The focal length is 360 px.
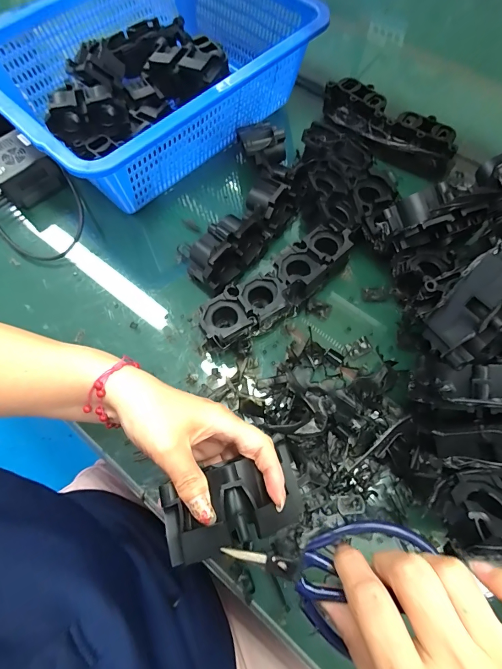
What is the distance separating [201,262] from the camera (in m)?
0.419

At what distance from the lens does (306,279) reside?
15.18 inches

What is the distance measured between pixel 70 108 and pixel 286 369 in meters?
0.416

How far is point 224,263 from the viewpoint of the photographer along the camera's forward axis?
16.98 inches

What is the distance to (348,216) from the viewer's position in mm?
430

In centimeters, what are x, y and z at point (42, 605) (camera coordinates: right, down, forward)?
(-12.8, 16.6, 22.0)

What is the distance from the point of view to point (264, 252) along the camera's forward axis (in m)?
0.457

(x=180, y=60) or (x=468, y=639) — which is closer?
(x=468, y=639)

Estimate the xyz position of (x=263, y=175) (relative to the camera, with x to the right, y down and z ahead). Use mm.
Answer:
(16, -201, 451)

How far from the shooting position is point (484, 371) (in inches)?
11.79

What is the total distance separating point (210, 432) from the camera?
0.827ft

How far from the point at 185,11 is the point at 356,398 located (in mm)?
673

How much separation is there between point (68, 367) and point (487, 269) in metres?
0.341

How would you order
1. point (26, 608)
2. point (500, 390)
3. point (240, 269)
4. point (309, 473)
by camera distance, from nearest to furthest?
point (26, 608) < point (500, 390) < point (309, 473) < point (240, 269)

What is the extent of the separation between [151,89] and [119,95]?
0.046 metres

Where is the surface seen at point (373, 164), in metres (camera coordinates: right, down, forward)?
(0.156, -0.217, 0.456)

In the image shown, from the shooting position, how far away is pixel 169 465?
235 millimetres

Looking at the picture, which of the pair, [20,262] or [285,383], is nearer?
[285,383]

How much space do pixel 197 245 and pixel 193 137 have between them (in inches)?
5.72

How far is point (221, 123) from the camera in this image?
468 millimetres

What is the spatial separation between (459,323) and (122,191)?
396 millimetres

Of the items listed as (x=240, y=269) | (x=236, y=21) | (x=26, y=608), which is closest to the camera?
(x=26, y=608)

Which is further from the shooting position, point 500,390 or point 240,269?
point 240,269
